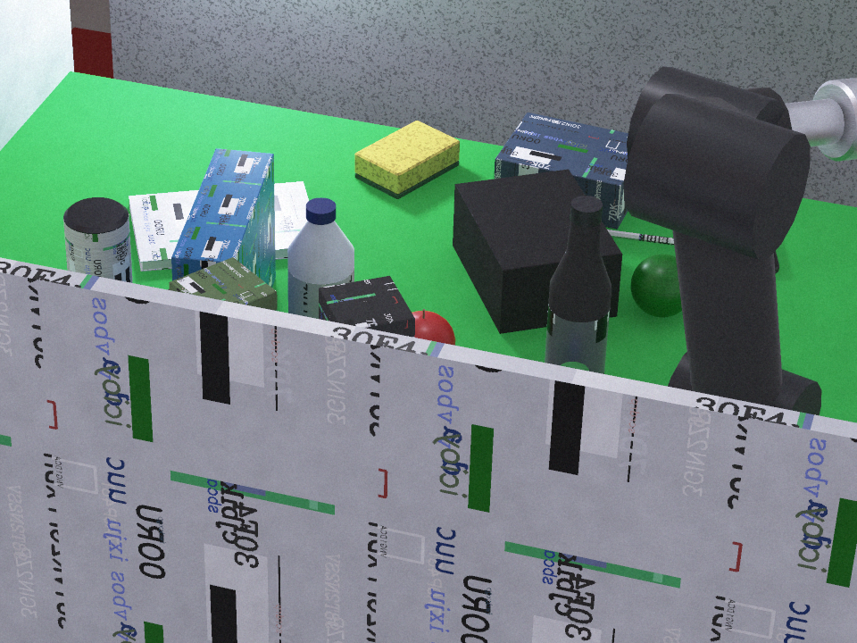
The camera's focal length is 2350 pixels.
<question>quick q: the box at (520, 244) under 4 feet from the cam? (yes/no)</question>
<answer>no</answer>
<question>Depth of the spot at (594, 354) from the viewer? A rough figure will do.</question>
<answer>8 feet</answer>
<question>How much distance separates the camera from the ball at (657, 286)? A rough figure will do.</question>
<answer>8 feet</answer>
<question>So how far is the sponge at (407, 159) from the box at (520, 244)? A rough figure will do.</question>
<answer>1 foot</answer>
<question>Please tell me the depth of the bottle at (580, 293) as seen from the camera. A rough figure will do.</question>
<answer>7 feet</answer>
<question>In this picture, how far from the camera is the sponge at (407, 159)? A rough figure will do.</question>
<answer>9 feet</answer>
